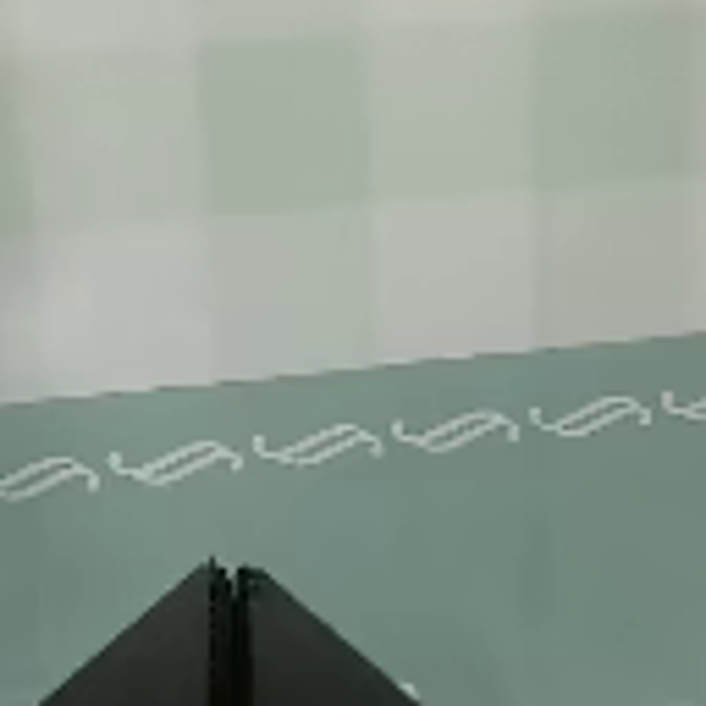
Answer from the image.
For the log: distance between pixel <300, 46> and pixel <394, 151>?
A) 27.0 centimetres B) 13.3 centimetres C) 3.2 centimetres D) 6.6 centimetres
C
How far does pixel <648, 256> lie from the point of view of this shot?
A) 56.3 centimetres B) 33.2 centimetres
B
Estimate depth: pixel <598, 96>.
A) 32.1 centimetres B) 15.0 centimetres
A
